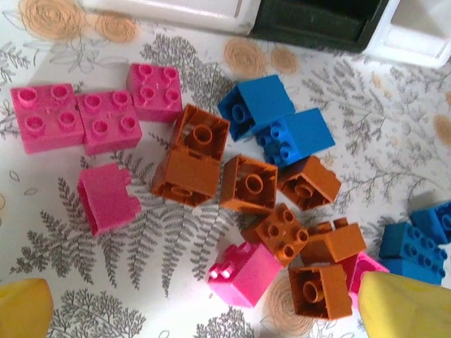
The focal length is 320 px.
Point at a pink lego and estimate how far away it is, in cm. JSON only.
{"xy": [240, 280], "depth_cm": 17.1}
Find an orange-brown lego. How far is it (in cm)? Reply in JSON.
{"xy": [249, 191], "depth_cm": 20.3}
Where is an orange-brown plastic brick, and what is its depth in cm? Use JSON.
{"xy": [319, 287], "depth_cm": 20.1}
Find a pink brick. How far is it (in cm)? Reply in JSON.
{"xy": [153, 85], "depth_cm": 20.0}
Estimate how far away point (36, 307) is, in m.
0.09
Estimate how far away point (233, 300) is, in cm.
18.3
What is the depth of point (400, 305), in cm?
7.5
